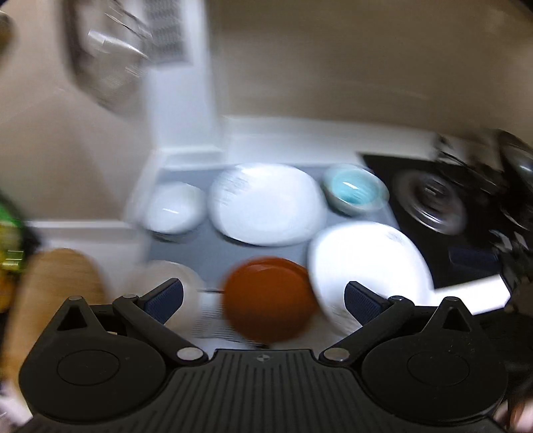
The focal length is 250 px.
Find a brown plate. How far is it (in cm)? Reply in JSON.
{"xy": [268, 298], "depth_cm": 36.5}
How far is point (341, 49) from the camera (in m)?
0.479
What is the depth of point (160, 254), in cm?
41.5
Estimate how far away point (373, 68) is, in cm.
50.8
